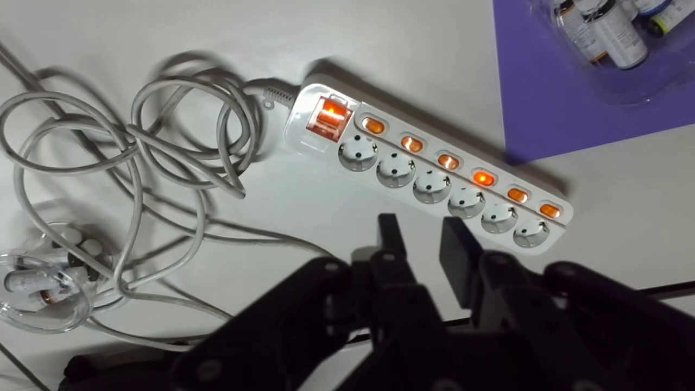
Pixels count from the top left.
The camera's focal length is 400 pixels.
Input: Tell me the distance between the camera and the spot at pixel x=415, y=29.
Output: 36.6 centimeters
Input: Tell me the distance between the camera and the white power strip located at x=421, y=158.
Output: 39.3 centimeters
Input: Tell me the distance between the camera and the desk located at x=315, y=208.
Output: 46.9 centimeters
